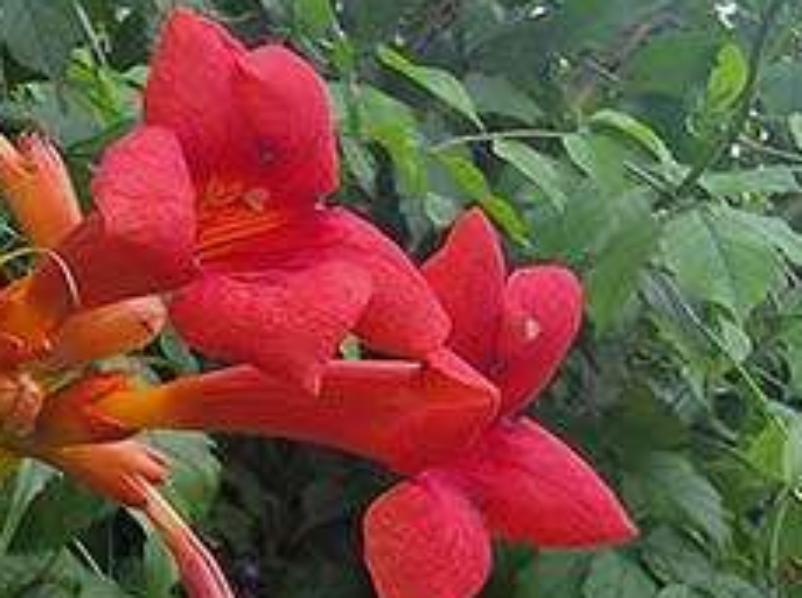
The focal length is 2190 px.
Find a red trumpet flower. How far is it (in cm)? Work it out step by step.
Pixel: (418, 428)
Edge pixels: (40, 414), (586, 463)
Size in pixels = √((586 − 40)² + (463 − 414)²) = 548 px
Actual size ≈ 8.2 cm
Depth = focal length × actual size / size in pixels = 2190 × 8.2 / 548 = 32.8 cm
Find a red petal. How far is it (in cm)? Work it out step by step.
Pixel: (274, 316)
Edge pixels: (169, 319), (365, 305)
Size in pixels = √((365 − 169)² + (319 − 305)²) = 196 px
Actual size ≈ 2.6 cm
Depth = focal length × actual size / size in pixels = 2190 × 2.6 / 196 = 29.1 cm
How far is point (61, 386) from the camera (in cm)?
33.0
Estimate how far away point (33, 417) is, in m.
0.322
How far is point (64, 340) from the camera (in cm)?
32.2
